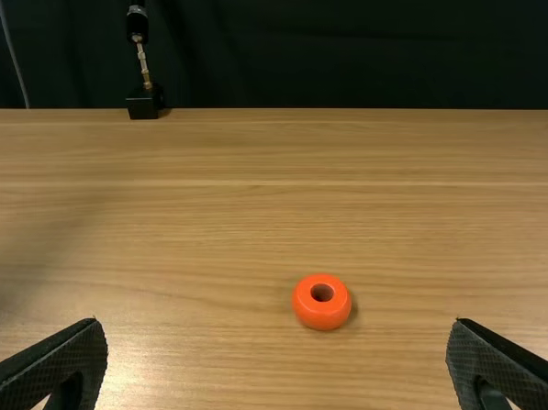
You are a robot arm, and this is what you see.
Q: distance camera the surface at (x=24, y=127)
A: Estimated at 55.3 centimetres.
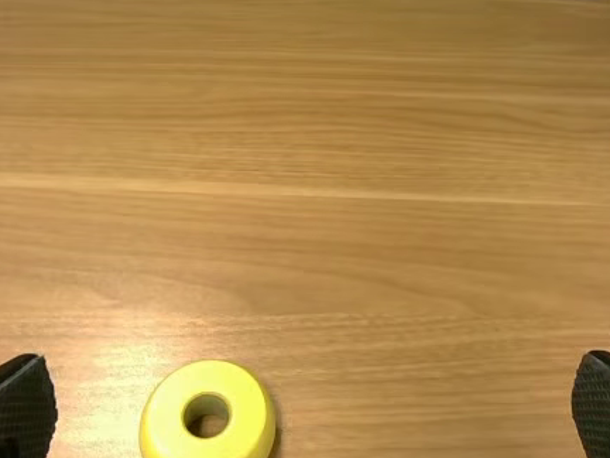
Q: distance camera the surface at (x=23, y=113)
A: Estimated at 34.5 centimetres.
